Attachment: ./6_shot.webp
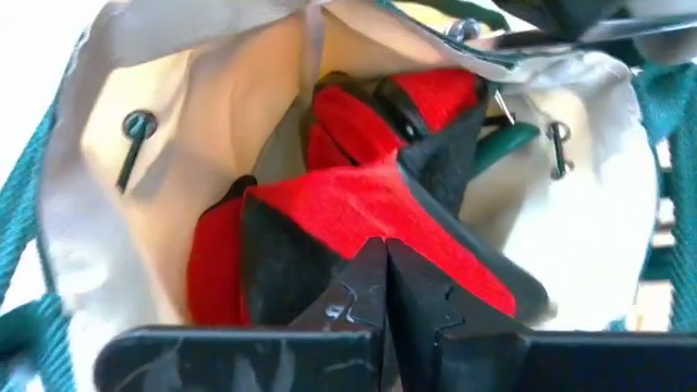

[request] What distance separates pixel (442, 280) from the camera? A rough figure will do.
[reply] About 8 cm
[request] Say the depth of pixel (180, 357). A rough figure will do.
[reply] About 4 cm
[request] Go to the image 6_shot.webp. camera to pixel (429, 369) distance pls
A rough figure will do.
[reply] About 6 cm
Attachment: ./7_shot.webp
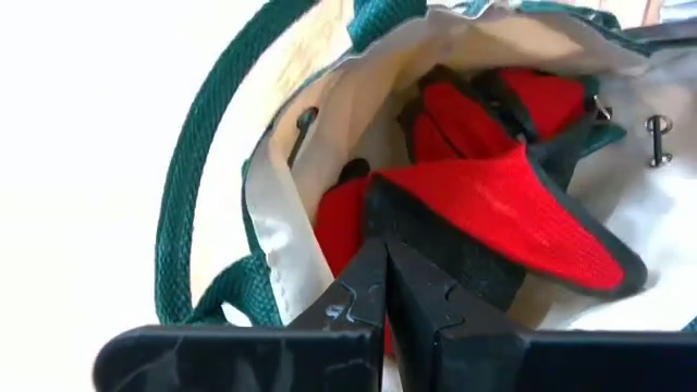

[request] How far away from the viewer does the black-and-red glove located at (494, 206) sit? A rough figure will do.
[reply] About 14 cm
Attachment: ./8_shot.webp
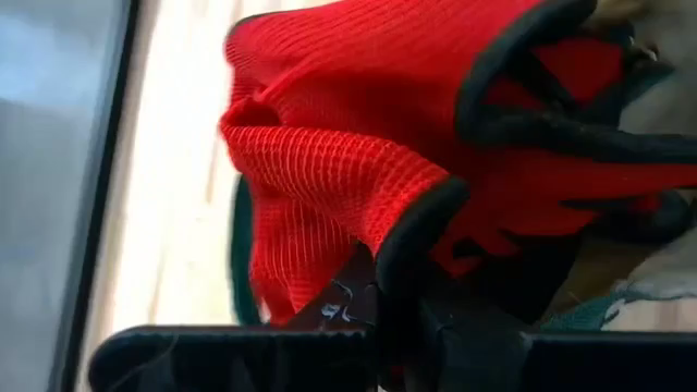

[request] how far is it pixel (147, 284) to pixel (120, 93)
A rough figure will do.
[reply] About 23 cm
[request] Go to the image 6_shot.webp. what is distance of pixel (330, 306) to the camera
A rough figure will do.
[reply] About 6 cm
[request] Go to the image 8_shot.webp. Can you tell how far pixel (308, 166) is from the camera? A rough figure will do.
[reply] About 10 cm
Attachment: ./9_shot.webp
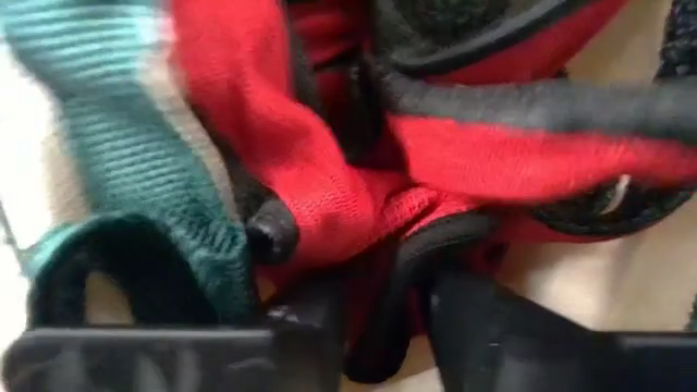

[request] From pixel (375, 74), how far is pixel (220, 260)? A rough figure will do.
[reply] About 6 cm
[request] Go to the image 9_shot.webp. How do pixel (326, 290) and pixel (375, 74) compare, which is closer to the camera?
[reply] Pixel (326, 290)
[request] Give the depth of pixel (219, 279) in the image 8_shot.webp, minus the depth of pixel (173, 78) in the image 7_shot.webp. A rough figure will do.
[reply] 9 cm
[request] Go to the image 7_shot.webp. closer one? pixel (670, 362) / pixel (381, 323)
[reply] Pixel (670, 362)
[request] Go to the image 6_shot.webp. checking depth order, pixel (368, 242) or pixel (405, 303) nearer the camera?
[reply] Pixel (405, 303)
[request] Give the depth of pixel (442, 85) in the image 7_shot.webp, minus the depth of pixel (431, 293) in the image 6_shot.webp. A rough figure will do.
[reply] 8 cm
